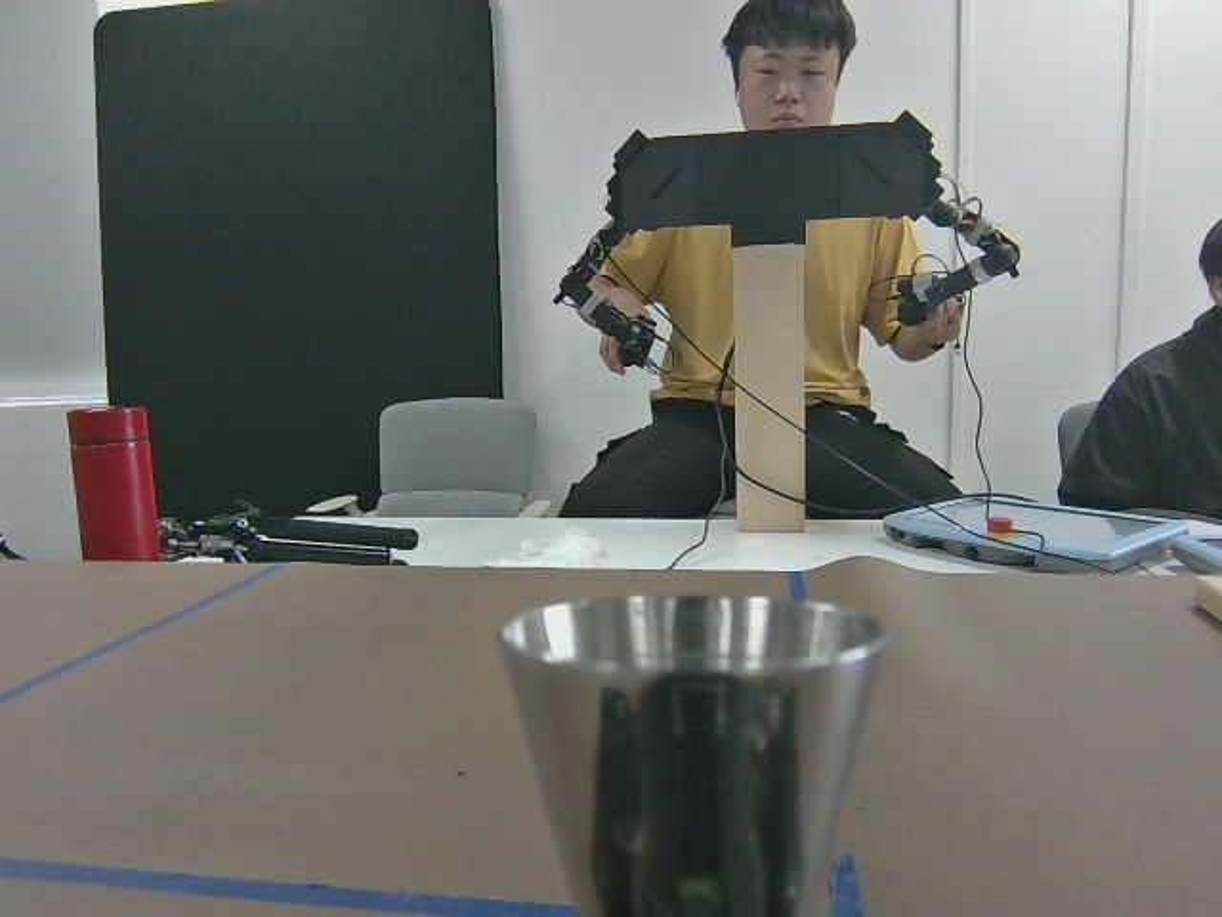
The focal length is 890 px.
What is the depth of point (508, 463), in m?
2.33
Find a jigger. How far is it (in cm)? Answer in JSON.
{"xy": [707, 768], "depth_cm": 19.9}
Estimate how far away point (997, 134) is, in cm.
233.3
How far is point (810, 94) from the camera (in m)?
1.49
